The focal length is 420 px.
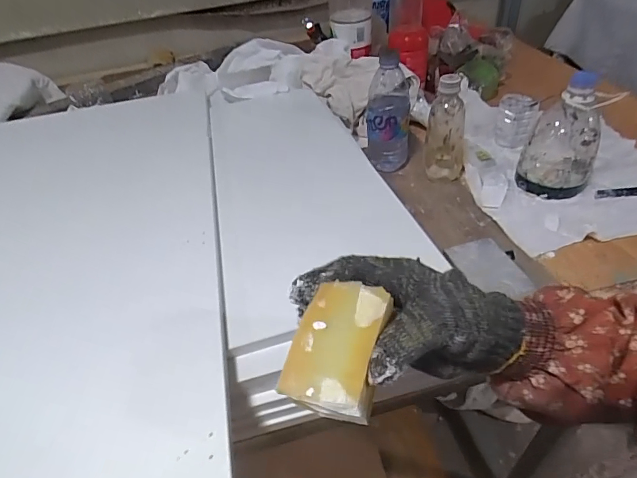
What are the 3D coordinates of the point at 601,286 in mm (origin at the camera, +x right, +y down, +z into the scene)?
(351, 60, 525)

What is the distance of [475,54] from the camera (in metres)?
0.88

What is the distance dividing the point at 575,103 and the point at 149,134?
78.3 centimetres

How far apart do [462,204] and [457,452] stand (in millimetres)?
788

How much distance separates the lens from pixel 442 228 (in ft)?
2.02

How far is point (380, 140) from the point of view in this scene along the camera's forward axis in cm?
70.1

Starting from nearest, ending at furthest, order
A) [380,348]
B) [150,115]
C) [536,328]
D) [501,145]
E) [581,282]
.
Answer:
[380,348] < [536,328] < [581,282] < [501,145] < [150,115]

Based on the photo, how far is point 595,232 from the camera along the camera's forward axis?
0.58 m

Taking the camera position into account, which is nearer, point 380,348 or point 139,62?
point 380,348

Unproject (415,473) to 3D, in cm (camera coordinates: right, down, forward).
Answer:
(26.0, 62.7, 110.6)

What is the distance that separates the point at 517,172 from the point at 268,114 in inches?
18.39

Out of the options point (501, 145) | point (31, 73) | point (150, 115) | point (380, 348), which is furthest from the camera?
point (31, 73)

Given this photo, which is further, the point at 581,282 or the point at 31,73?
the point at 31,73

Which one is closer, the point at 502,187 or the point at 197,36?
the point at 502,187

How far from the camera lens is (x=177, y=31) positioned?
124.3cm

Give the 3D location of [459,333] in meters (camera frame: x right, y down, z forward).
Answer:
(0.087, 0.058, 0.257)

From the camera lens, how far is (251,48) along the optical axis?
841 millimetres

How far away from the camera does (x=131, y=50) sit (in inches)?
51.12

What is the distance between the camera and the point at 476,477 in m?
1.08

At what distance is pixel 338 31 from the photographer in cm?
88.1

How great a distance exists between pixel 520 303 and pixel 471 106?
637 mm

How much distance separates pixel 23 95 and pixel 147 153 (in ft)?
1.10

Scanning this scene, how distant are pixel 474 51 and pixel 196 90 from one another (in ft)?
1.89
